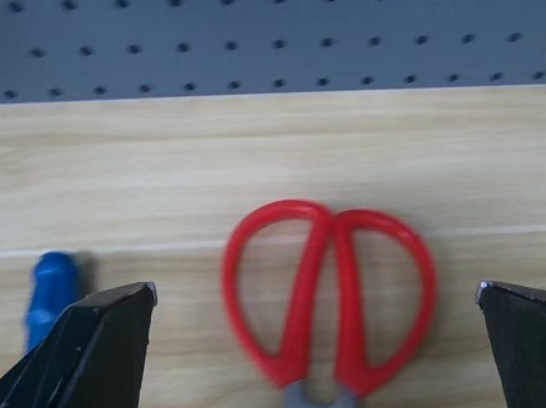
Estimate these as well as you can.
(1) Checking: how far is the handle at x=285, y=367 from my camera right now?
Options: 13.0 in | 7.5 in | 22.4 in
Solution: 7.5 in
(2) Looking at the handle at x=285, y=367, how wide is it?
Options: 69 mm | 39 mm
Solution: 39 mm
